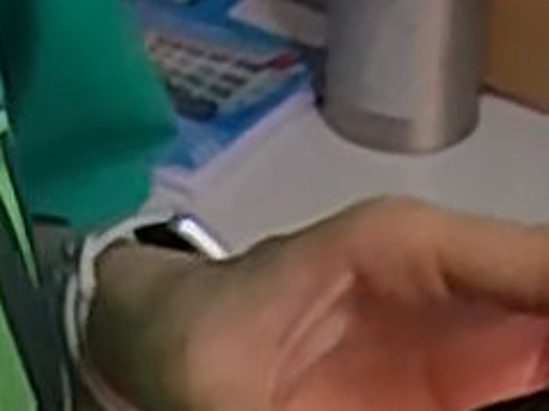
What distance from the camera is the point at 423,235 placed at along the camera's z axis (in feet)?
1.175

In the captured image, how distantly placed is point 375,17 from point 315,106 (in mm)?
71

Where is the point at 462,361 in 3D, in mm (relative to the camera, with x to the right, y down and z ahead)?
(41, 34, 391)

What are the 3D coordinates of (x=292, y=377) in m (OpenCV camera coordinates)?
(0.004, 0.036, 0.376)

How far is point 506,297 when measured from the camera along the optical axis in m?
0.355

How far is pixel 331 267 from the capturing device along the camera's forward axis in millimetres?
369

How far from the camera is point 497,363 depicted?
0.394 metres

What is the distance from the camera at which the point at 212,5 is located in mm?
1016

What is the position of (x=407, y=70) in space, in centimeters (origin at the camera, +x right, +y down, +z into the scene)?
(6.8, -6.9, 92.0)

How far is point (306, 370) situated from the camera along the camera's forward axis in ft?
1.235

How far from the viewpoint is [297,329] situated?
36.7 centimetres

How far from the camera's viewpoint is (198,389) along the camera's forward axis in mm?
354

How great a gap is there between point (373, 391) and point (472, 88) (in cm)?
58.5

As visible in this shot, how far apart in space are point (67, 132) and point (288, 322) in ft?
0.610

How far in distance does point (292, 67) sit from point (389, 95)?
61 millimetres

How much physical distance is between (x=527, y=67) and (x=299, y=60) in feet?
0.403

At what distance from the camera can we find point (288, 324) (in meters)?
0.367

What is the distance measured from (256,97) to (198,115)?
4.2 centimetres
